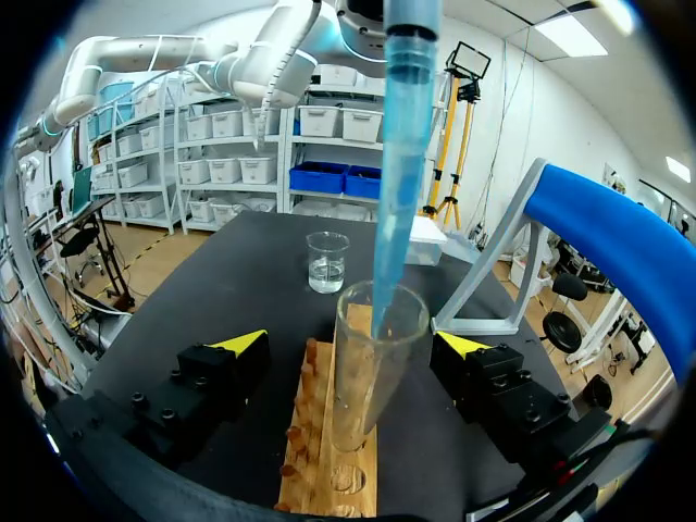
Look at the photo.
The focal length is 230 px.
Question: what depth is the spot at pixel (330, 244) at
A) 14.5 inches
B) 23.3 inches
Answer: A

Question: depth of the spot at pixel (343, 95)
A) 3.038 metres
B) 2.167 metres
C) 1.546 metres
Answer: C

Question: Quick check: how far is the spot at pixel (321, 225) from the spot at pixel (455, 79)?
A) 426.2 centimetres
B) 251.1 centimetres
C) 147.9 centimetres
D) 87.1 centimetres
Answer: C

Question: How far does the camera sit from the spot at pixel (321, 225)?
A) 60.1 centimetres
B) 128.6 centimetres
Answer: A

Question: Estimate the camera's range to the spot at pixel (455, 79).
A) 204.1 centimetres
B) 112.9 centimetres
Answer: B

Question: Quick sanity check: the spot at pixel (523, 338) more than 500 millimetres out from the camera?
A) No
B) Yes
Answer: A

